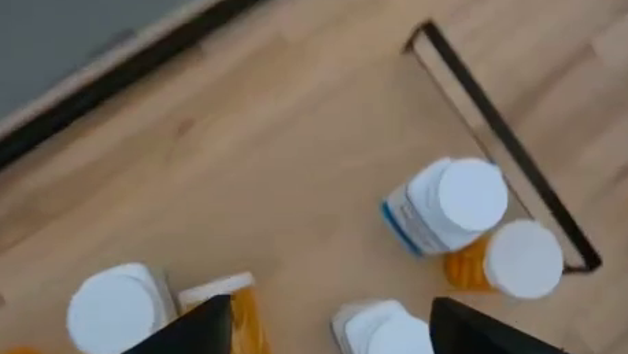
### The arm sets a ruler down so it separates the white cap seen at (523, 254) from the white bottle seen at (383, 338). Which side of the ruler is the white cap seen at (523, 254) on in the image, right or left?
right

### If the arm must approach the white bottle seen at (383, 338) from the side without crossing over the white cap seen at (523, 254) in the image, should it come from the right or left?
left

